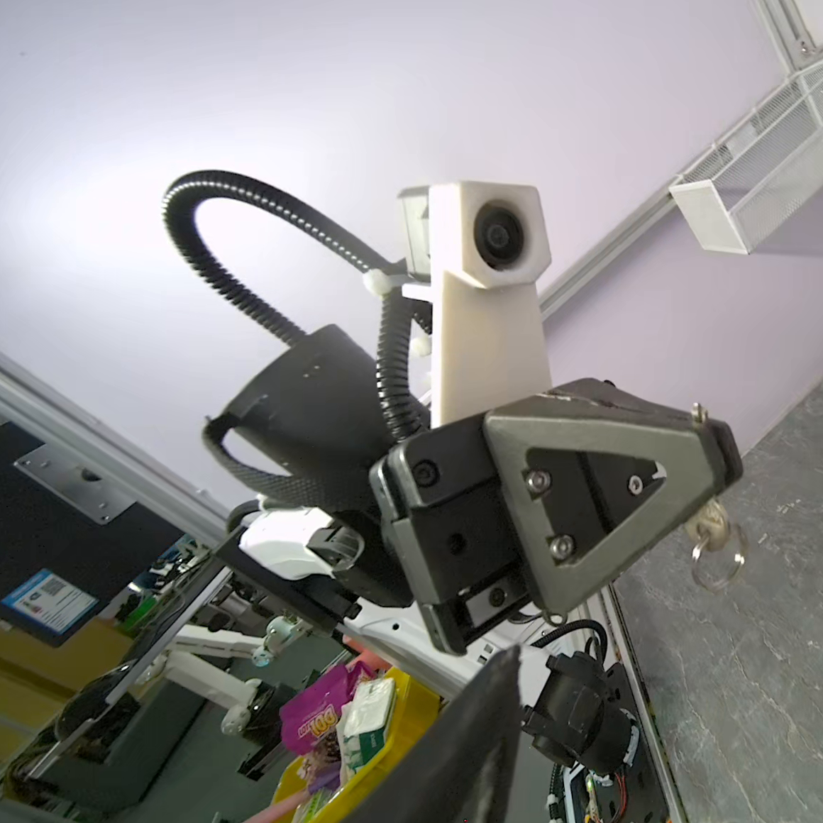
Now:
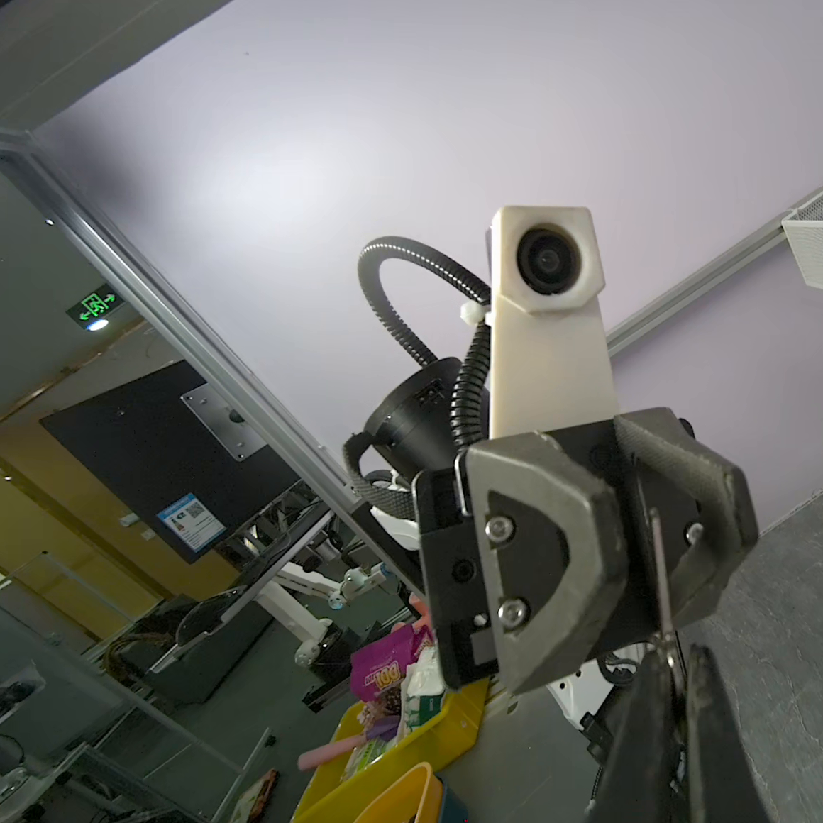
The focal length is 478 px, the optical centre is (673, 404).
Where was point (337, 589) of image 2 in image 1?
[260, 644]
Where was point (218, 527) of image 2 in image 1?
[87, 601]
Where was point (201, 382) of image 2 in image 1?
[37, 444]
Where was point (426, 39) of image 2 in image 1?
[249, 25]
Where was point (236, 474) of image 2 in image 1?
[102, 540]
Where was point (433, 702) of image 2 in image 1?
[374, 737]
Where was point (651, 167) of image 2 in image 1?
[527, 145]
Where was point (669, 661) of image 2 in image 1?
on the gripper
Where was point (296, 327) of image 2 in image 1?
[146, 363]
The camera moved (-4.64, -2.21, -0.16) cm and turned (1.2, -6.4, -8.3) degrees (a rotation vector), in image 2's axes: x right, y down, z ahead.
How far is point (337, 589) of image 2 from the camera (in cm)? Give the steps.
In image 1: (260, 644)
Lens distortion: small, but non-square pixels can throw off triangulation
Estimated depth ≈ 110.9 cm
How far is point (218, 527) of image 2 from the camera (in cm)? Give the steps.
In image 1: (87, 601)
Lens distortion: small, but non-square pixels can throw off triangulation
Estimated depth ≈ 68.9 cm
